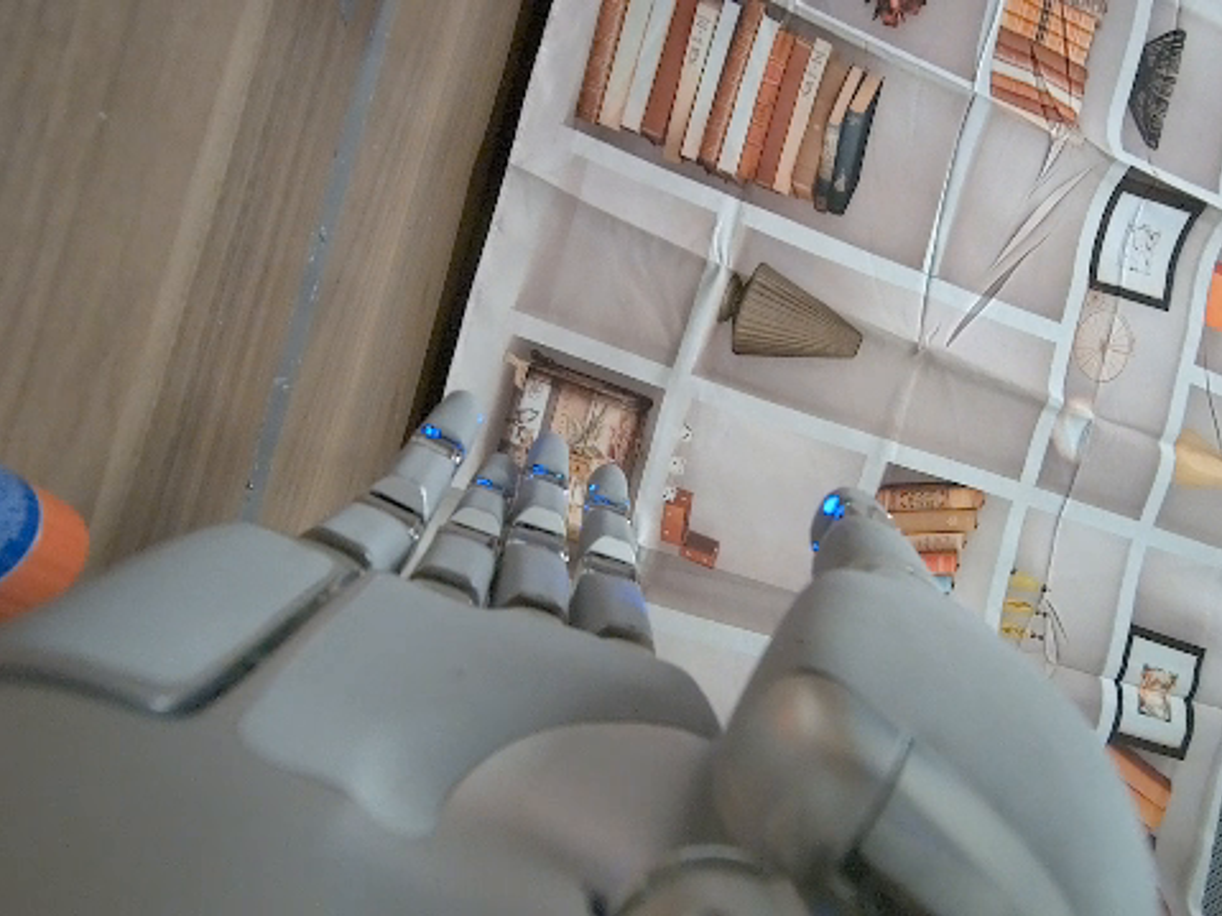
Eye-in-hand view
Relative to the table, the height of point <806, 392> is 33cm.
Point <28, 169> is 0cm above the table.
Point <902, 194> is 36cm above the table.
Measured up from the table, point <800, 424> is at 33cm.
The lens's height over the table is 12cm.
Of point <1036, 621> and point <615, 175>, point <1036, 621> is higher.
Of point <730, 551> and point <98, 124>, point <98, 124> is lower.
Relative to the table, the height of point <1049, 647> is 63cm.
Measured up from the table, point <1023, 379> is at 53cm.
